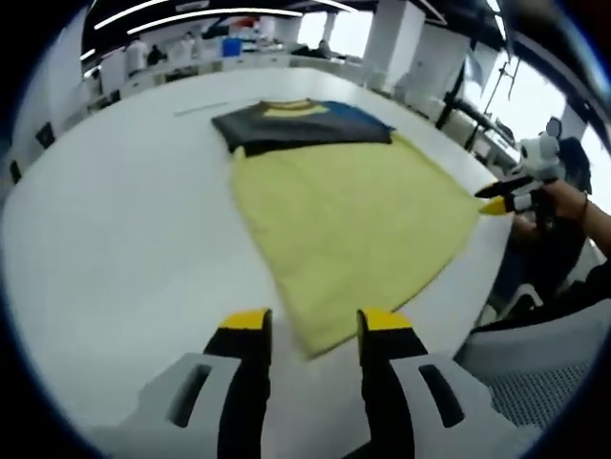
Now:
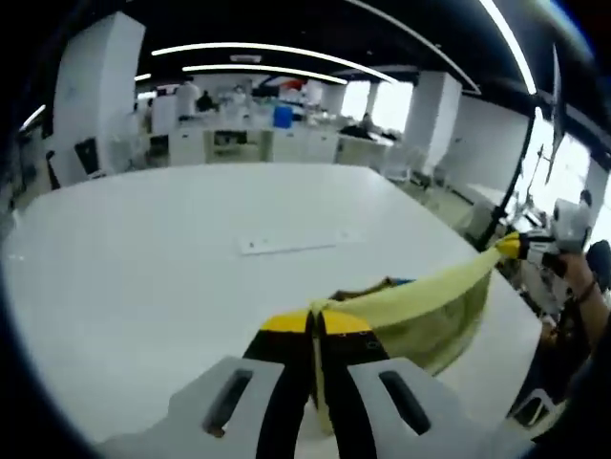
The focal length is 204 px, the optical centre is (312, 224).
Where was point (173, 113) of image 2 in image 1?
[122, 70]
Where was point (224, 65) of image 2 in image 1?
[170, 18]
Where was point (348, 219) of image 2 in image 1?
[282, 87]
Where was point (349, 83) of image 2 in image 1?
[305, 15]
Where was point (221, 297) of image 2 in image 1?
[153, 138]
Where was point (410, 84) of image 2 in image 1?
[370, 13]
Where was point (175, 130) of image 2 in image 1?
[125, 84]
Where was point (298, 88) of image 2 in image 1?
[250, 25]
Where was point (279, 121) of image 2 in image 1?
[228, 51]
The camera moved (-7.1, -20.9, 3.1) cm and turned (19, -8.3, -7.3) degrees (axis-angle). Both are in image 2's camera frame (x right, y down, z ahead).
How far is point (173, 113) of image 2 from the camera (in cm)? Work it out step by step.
In image 1: (122, 70)
Lens distortion: too large to triangulate
Depth by eye ≈ 149.3 cm
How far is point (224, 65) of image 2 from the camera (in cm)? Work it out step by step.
In image 1: (170, 18)
Lens distortion: too large to triangulate
Depth by eye ≈ 436.7 cm
